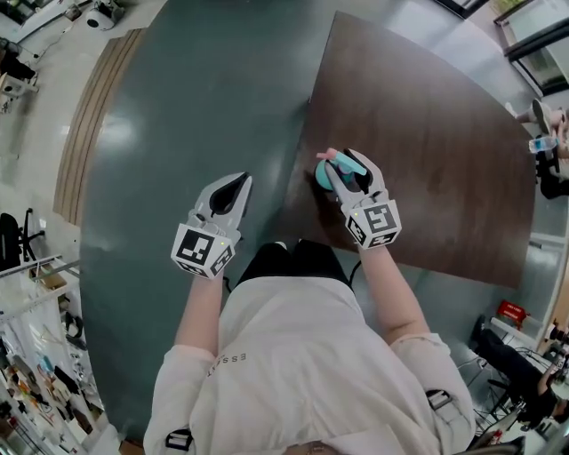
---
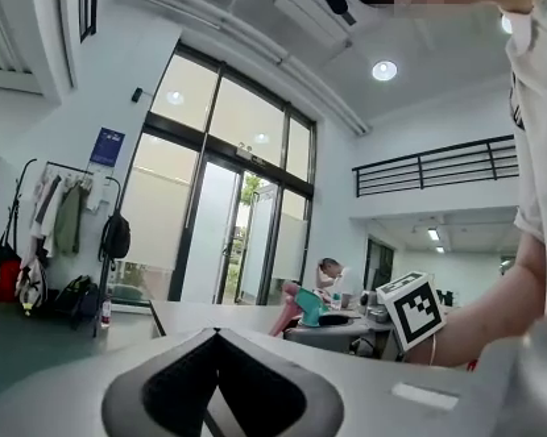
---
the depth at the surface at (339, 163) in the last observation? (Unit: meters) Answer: 4.83
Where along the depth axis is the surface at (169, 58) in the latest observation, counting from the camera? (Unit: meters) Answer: 2.26
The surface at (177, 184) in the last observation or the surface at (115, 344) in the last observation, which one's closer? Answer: surface at (115, 344) in the last observation
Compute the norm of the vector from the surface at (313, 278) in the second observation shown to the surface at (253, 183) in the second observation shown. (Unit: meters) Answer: 2.18
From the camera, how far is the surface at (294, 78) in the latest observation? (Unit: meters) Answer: 3.85
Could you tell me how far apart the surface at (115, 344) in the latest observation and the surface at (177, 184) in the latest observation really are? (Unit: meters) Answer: 2.09
